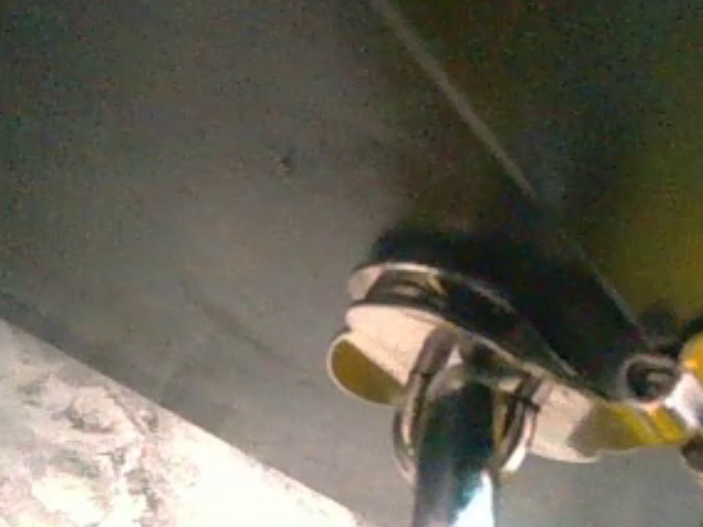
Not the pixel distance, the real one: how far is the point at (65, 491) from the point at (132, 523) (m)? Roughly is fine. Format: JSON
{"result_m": 0.01}

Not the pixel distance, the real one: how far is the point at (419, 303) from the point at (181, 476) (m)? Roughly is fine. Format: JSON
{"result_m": 0.07}

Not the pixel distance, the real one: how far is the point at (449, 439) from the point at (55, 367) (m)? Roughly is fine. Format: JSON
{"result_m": 0.06}

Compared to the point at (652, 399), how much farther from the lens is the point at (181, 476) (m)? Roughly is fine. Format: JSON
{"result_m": 0.06}

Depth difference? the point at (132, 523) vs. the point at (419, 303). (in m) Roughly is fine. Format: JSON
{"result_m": 0.06}

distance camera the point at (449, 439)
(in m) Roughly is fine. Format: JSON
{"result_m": 0.07}

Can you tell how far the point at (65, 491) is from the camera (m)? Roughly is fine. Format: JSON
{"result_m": 0.11}

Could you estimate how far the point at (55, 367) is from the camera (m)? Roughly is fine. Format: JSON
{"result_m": 0.11}

